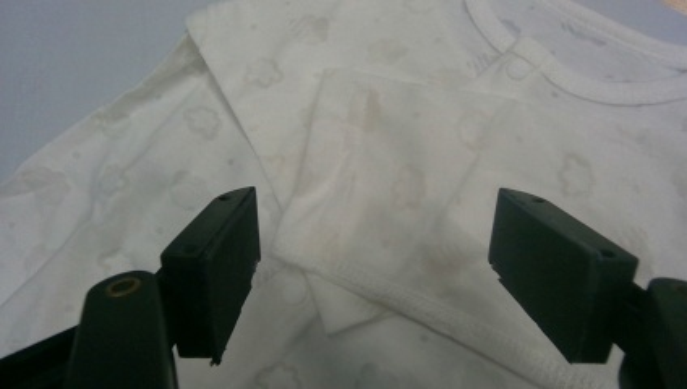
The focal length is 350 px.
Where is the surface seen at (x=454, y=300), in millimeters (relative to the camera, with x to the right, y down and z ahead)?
(40, 38, 125)

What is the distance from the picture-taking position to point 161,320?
0.06 m

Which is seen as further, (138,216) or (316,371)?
(138,216)

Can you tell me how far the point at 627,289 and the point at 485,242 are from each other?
63mm

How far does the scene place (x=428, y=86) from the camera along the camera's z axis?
0.496ft

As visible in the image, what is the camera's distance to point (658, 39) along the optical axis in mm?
155

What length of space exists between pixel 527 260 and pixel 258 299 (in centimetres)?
9.1

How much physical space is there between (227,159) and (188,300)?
9.5 cm

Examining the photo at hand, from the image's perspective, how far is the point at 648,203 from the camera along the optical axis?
0.13 meters

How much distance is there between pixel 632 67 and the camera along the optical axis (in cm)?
15.2

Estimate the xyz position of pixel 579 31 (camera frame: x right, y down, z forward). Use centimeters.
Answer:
(10.8, -7.4, 15.9)

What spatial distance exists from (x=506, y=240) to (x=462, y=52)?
4.03 inches

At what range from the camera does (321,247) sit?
0.419 ft

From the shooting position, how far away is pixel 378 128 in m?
0.14

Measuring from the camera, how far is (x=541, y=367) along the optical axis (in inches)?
4.70

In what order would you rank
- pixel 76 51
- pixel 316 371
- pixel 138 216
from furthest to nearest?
pixel 76 51
pixel 138 216
pixel 316 371

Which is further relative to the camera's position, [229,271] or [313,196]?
[313,196]
